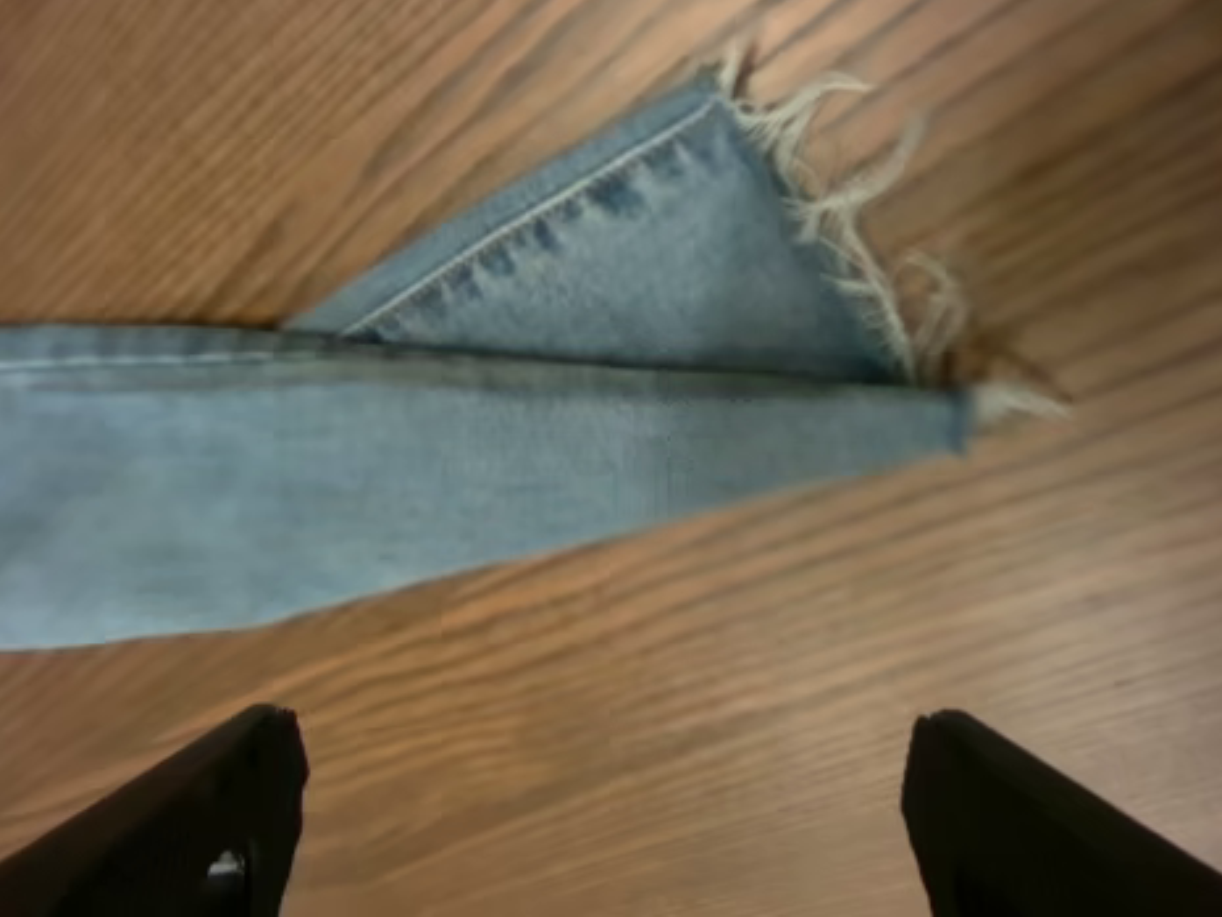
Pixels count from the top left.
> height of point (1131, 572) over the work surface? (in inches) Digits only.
0.0
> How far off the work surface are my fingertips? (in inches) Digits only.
5.3
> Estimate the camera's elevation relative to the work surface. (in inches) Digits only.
8.0
